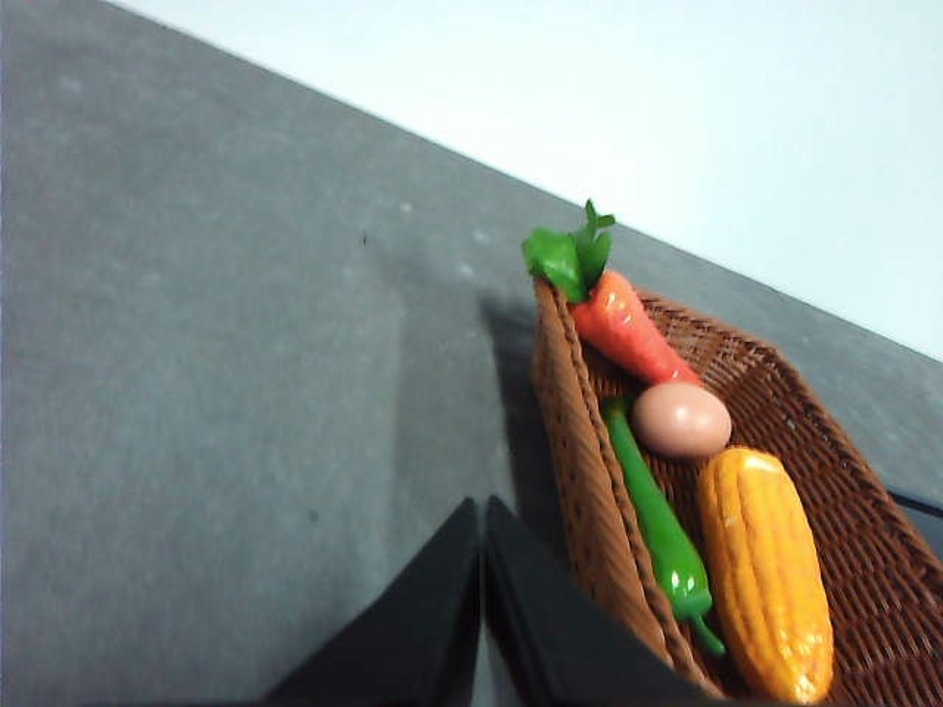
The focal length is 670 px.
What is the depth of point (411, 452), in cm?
32.0
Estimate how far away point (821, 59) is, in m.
0.704
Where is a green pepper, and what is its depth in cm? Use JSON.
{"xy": [659, 519], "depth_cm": 28.7}
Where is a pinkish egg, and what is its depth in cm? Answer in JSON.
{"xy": [681, 420], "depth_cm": 36.7}
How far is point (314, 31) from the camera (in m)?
0.659
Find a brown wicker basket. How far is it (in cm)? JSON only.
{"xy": [590, 488], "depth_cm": 25.6}
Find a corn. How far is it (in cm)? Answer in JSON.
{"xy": [762, 569], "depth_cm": 27.6}
